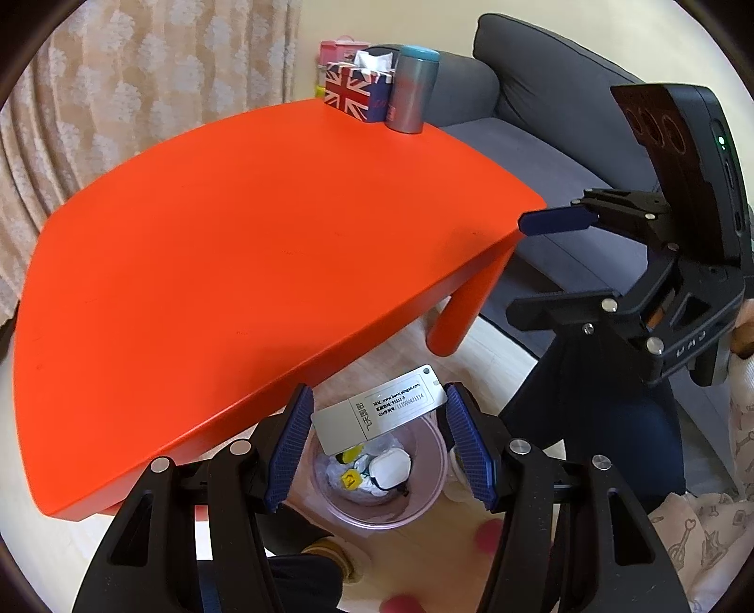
Looking at the flat silver metal tag, how wide is it? Roughly is fine. Answer in a sentence.
To fit around the flat silver metal tag, the fingers should spread 20 mm.
Need the farther of the flag-patterned tissue box and the flat silver metal tag from the camera. Answer in a sentence.
Of the flag-patterned tissue box and the flat silver metal tag, the one sitting further away is the flag-patterned tissue box.
Roughly how far is the flat silver metal tag near column 344, row 420 from the flag-patterned tissue box near column 351, row 92 in the actual scene? Roughly is fine. Answer in a sentence.
The flat silver metal tag and the flag-patterned tissue box sit about 535 mm from each other.
Tell me the distance from the viewpoint to the grey sofa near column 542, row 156. Roughly is fine. Answer in a sentence.
The distance between the lens and the grey sofa is 618 mm.
